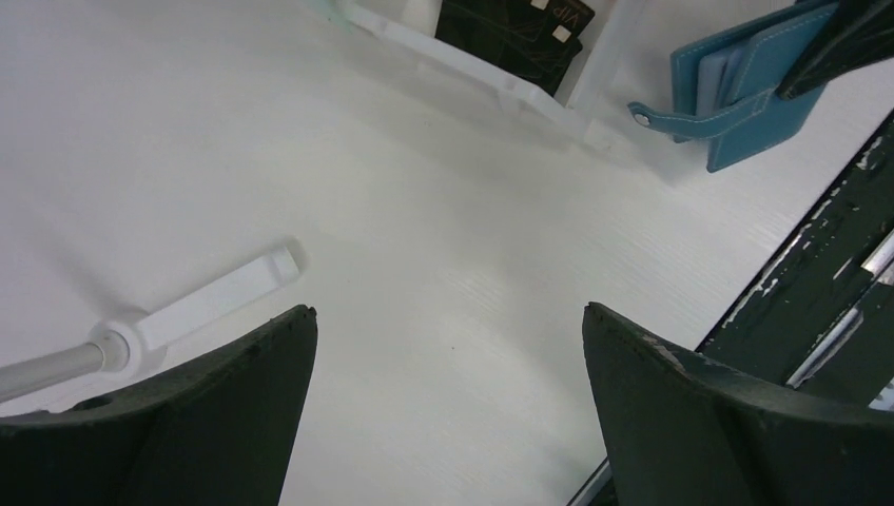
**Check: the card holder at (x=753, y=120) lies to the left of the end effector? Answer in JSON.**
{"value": false}

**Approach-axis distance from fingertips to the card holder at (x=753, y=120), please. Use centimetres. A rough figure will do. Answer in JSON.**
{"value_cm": 15}

